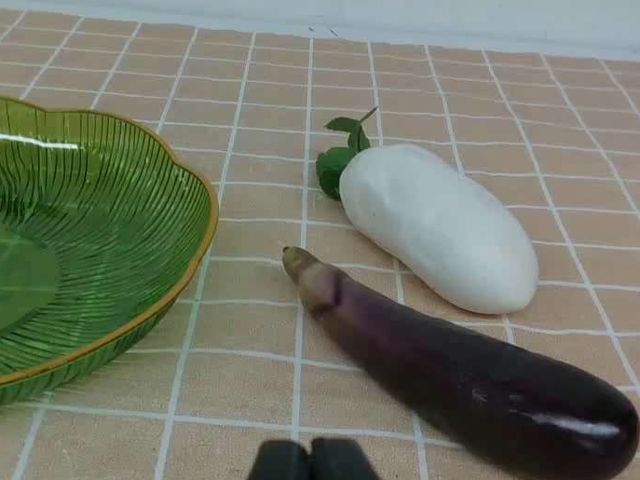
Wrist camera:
At full length, the eggplant measures close to 5.4 inches.
To fit around the eggplant, the fingers should spread 1.6 inches.
The estimated depth of the eggplant from the camera is 12.1 inches.
